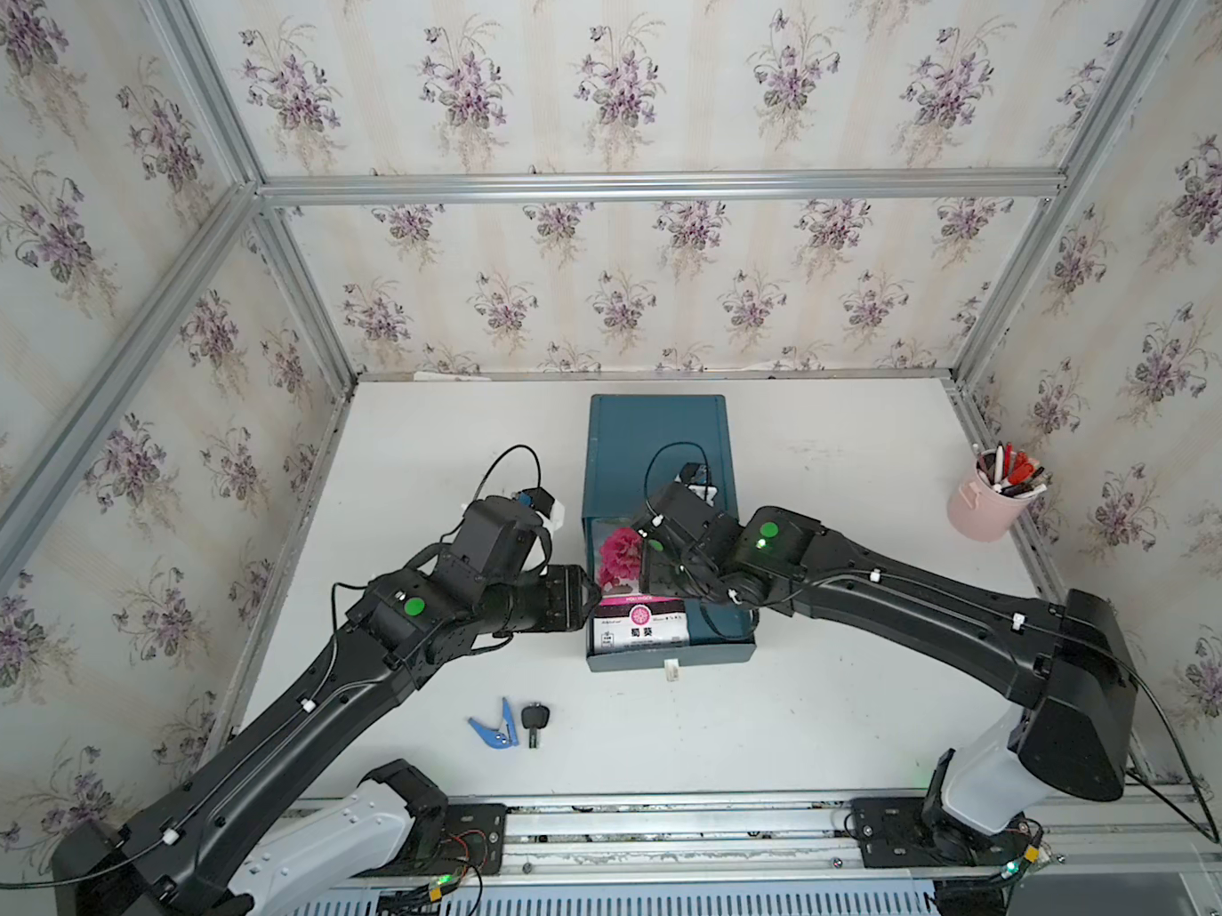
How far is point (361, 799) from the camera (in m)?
0.611
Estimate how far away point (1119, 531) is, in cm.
90.7
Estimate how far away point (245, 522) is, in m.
0.963
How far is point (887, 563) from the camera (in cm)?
50.9
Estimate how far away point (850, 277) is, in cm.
112.2
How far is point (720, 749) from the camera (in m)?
0.816
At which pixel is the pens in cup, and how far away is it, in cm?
(1010, 474), 96.8 cm
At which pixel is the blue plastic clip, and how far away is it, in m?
(505, 736), 0.801 m
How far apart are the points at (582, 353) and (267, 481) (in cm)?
56.9
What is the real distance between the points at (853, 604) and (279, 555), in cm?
90.8
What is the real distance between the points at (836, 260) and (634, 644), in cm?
72.8
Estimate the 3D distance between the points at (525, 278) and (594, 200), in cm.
18.5
